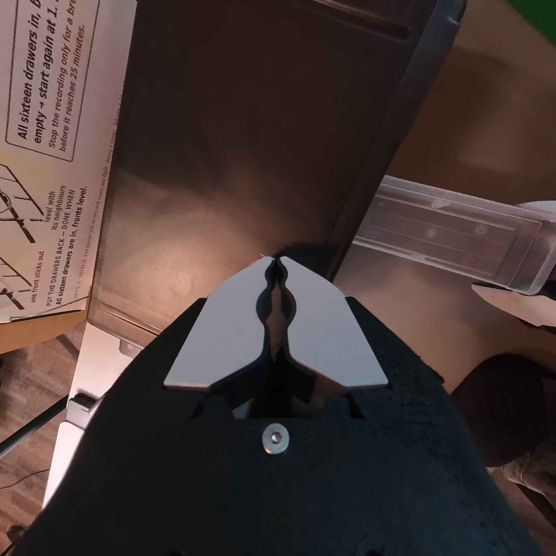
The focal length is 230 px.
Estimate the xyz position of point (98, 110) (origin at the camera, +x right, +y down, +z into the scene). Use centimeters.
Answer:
(-13.1, -12.2, 17.0)

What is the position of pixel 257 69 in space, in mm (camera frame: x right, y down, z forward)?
(-11, -111, 124)

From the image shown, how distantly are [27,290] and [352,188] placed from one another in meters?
0.265

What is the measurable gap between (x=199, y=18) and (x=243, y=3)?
0.082 feet

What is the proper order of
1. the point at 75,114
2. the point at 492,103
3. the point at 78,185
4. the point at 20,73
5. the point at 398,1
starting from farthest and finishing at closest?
the point at 492,103
the point at 78,185
the point at 75,114
the point at 20,73
the point at 398,1

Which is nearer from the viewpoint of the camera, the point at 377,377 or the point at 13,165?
the point at 377,377

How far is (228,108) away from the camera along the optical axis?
0.131 m

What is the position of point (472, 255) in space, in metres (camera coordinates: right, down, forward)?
(0.168, -0.019, 0.201)

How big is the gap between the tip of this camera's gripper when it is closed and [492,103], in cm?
35.0

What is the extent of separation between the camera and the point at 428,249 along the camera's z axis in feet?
0.688

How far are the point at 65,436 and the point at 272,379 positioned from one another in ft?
2.191

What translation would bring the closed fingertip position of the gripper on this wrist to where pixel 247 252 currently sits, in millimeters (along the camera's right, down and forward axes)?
(-19, -6, 5)

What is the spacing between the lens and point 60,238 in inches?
7.60

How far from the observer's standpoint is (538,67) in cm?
26.3

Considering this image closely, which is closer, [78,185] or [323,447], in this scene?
[323,447]

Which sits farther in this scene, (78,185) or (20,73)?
(78,185)

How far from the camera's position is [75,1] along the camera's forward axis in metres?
0.137

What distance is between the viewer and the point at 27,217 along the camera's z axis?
0.169m

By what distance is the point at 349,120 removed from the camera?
122 millimetres

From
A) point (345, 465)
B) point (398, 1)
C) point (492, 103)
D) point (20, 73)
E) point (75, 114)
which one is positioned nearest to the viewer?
point (345, 465)

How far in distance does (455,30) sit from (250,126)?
0.104 metres

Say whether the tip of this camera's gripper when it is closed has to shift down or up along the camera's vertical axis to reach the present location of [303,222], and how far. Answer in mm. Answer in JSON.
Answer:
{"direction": "up", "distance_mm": 23}

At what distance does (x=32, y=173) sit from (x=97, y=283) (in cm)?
8.3

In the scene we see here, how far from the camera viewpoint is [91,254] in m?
0.221

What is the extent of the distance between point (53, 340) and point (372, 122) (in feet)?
6.827

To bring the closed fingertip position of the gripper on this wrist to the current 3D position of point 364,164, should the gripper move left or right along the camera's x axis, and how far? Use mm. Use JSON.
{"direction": "right", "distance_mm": 47}

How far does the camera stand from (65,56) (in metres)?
0.144
